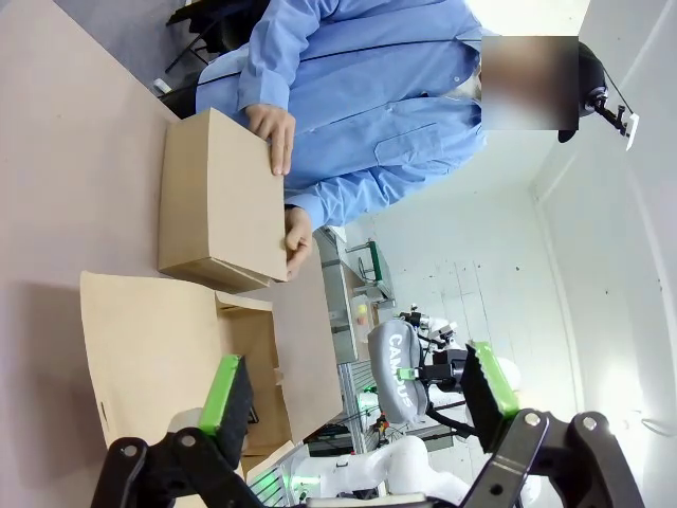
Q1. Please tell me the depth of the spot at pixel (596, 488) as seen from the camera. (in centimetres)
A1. About 6.6 centimetres

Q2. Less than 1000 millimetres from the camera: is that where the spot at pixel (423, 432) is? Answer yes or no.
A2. No

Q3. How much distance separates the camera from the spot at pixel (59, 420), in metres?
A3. About 0.266 metres

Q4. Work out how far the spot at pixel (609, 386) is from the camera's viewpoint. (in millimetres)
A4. About 2408 millimetres

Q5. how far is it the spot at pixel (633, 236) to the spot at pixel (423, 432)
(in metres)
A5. About 1.960 metres

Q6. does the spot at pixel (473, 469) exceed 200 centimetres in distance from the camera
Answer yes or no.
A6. Yes

